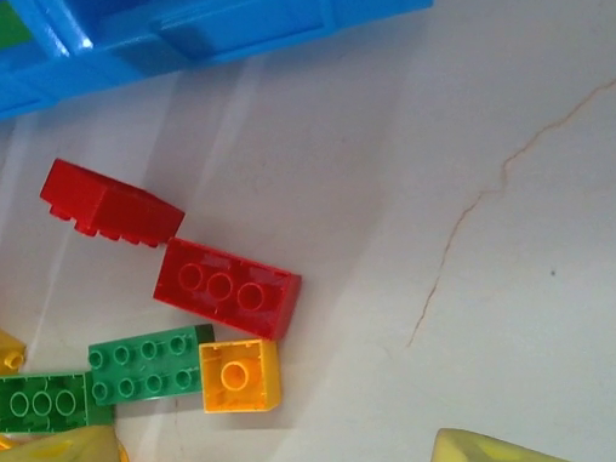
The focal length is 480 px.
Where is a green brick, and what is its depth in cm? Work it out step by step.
Pixel: (152, 365)
Edge pixels: (149, 334), (157, 396)
Size in pixels = sqrt((157 - 149)^2 + (396 - 334)^2) = 63 px
True size: about 3.1 cm
Distance = focal length * true size / size in pixels = 480 * 3.1 / 63 = 23.6 cm
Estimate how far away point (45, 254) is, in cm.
28.3
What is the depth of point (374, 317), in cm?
21.7
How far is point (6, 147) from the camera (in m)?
0.30
